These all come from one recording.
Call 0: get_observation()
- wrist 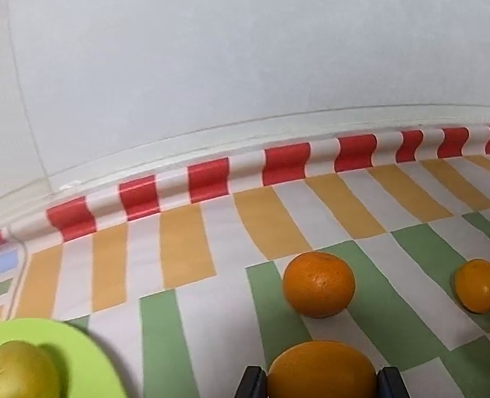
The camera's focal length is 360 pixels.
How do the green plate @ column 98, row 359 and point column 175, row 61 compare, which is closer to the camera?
the green plate @ column 98, row 359
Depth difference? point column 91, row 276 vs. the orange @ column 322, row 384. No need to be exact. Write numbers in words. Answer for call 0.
seventeen centimetres
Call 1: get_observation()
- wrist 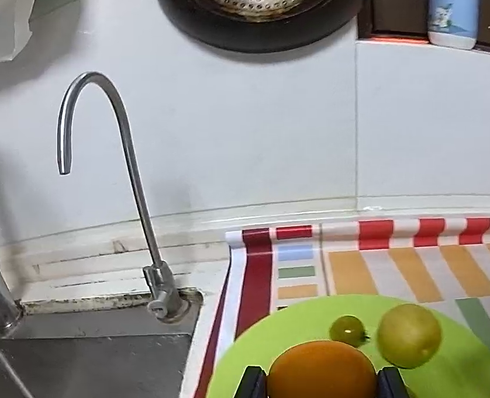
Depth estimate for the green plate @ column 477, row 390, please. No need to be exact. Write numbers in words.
nineteen centimetres
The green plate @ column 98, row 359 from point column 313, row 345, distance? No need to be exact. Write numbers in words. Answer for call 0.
thirteen centimetres
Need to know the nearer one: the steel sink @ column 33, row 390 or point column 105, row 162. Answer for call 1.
the steel sink @ column 33, row 390
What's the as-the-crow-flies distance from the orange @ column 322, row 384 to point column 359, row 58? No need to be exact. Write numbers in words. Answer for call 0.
thirty-two centimetres
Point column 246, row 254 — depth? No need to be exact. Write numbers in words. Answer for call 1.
forty-four centimetres
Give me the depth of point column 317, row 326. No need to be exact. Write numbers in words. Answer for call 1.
twenty-eight centimetres
